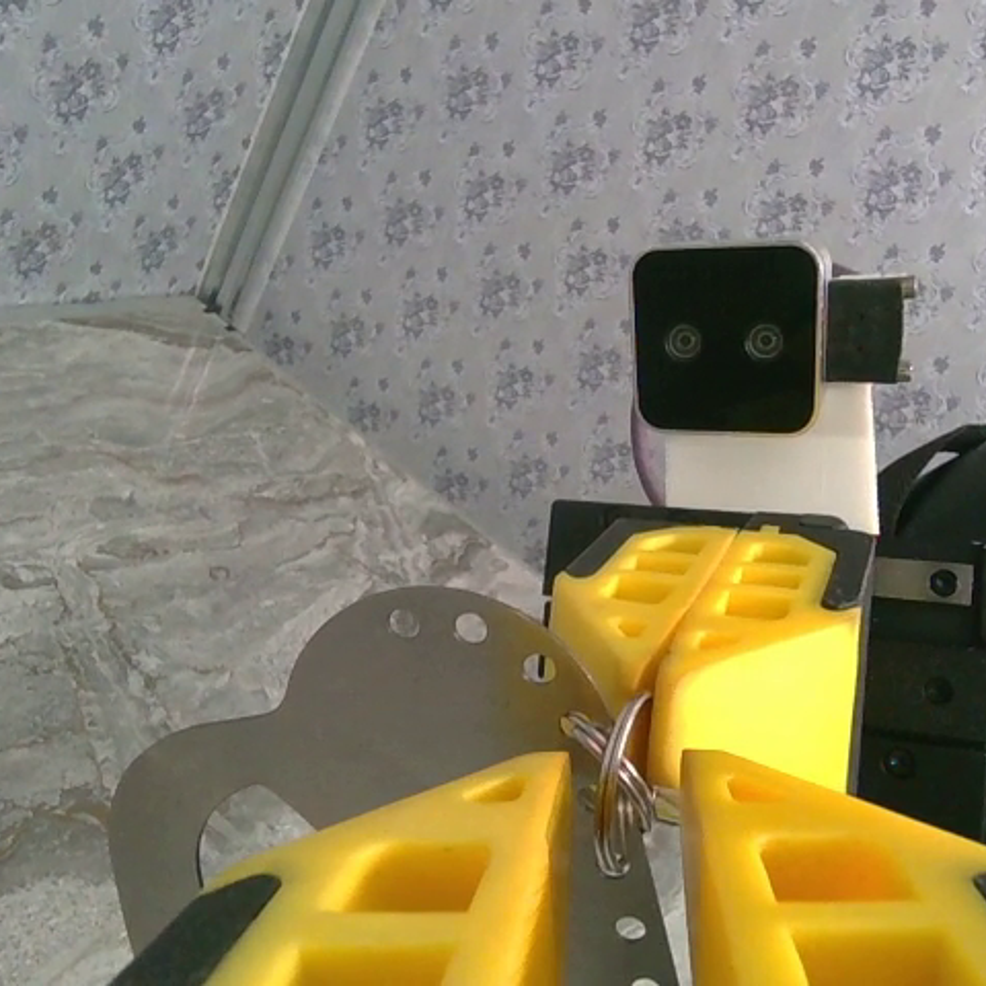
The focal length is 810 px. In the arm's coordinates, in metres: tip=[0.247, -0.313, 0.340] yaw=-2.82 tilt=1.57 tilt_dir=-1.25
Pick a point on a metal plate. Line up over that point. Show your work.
Metal plate: pixel (399, 707)
Spot straight below the gripper: (597, 828)
Error right in the picture ≈ -0.026 m
Error up in the picture ≈ 0.008 m
Picture right, in the arm's axes = (cos(yaw), sin(yaw)) = (cos(-2.82), sin(-2.82)) = (-0.949, -0.316)
Picture up, in the arm's axes = (-sin(yaw), cos(yaw)) = (0.316, -0.949)
Move = error right · picture right + error up · picture up = -0.026 · (-0.949, -0.316) + 0.008 · (0.316, -0.949) = (0.027, 0.001) m
New position = tip + move = (0.247, -0.313) + (0.027, 0.001) = (0.274, -0.312) m
Distance to move = √(0.027² + 0.001²) = 0.027 m
Already lined up (within 0.02 m)? 0.027 ≥ 0.02, so no
